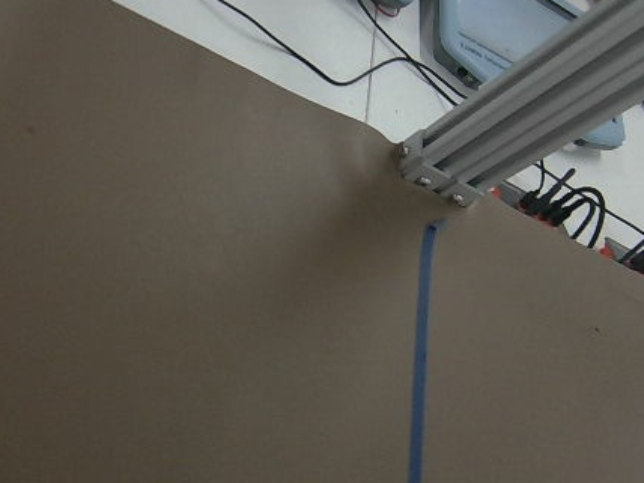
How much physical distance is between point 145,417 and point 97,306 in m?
0.062

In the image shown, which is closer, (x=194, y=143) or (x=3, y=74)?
(x=3, y=74)

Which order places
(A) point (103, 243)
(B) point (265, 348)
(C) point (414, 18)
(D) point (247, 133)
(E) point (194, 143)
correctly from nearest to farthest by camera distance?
(A) point (103, 243) → (B) point (265, 348) → (E) point (194, 143) → (D) point (247, 133) → (C) point (414, 18)

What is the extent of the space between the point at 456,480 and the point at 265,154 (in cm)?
24.0

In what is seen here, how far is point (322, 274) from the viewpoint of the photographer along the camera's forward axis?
446 millimetres

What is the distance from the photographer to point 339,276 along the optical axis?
1.489 feet

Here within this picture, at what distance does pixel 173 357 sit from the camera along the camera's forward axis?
14.37 inches

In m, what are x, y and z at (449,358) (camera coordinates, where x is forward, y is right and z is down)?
(0.481, 0.086, 0.080)

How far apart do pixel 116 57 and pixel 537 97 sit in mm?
260

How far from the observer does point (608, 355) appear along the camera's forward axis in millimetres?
588

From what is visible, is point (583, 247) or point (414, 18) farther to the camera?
point (414, 18)

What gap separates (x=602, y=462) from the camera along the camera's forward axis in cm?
53.2

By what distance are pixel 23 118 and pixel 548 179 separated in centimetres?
60.7

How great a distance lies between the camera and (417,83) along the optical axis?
0.763 metres

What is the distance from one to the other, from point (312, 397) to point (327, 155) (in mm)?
173

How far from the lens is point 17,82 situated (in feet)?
1.228

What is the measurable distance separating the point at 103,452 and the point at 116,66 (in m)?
0.226

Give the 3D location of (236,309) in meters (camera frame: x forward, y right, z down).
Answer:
(0.400, -0.049, 0.039)

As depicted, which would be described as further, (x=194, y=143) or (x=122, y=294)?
(x=194, y=143)

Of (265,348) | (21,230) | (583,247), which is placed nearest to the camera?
(21,230)

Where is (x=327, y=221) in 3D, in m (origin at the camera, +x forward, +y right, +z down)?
(0.466, 0.003, -0.013)

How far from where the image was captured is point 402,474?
1.379 feet

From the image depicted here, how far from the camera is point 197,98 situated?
17.45 inches
